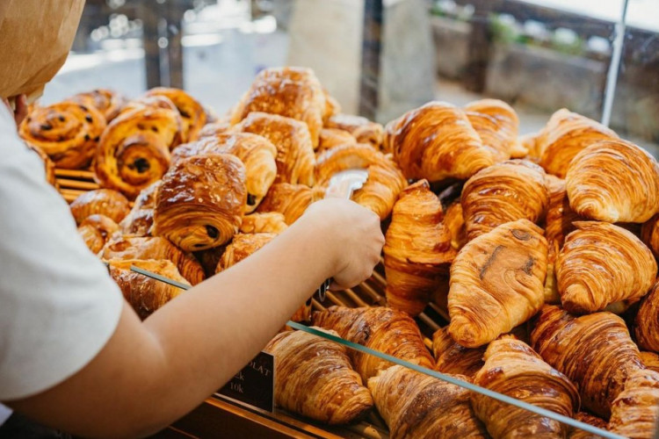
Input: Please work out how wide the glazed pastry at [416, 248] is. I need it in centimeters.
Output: Around 7.2 cm across.
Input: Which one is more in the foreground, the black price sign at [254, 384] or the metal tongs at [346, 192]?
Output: Going with the black price sign.
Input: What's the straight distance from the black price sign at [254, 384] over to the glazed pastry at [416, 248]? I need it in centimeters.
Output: About 22.4 cm, straight-line.
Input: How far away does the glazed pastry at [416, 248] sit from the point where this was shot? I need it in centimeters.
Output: Maybe 94.9 cm.
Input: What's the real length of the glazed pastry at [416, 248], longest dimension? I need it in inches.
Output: That's around 5.4 in.
